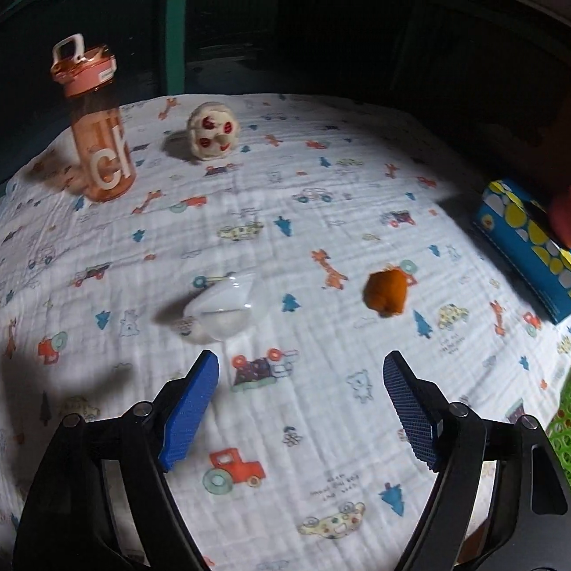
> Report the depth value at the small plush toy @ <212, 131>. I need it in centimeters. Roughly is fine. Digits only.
31
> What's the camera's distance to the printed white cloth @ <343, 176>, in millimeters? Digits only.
372
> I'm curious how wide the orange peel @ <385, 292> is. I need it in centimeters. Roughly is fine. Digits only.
4
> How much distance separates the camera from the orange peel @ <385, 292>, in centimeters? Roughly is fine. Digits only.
24
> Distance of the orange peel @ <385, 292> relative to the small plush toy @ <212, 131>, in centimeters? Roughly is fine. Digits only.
30
